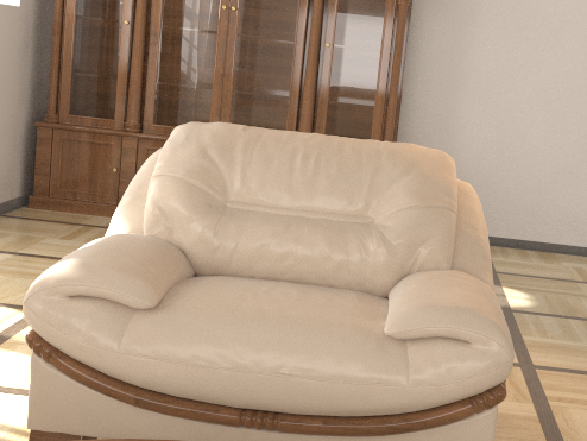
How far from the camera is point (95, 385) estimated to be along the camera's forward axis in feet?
9.29

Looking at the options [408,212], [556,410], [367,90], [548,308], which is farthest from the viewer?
[367,90]

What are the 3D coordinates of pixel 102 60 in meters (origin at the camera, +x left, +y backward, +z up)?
(1.19, -6.74, 1.01)

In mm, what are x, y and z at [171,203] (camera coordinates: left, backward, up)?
(373, -3295, 51)

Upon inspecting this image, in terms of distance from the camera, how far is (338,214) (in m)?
3.30

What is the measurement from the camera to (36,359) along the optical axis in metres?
2.87

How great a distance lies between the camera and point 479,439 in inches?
109

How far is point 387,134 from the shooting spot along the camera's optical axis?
21.6 ft

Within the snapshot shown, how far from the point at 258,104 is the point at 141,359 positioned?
13.3 feet

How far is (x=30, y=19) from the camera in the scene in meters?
6.71

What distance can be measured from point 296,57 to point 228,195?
3382mm

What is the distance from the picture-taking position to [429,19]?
701 centimetres

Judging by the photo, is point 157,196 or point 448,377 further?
point 157,196

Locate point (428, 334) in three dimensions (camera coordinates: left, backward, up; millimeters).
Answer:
(-351, -2721, -297)

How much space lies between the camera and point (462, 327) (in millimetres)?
2701

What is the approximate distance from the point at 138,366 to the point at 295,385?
1.35ft

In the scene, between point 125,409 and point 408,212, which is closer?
point 125,409

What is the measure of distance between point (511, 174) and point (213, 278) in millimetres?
4351

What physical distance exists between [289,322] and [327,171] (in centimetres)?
70

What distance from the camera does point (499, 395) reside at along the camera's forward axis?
2.71 m

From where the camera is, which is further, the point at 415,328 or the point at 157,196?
the point at 157,196

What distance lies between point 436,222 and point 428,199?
0.08 meters

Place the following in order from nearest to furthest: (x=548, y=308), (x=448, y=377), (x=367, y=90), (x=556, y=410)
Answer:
(x=448, y=377) → (x=556, y=410) → (x=548, y=308) → (x=367, y=90)
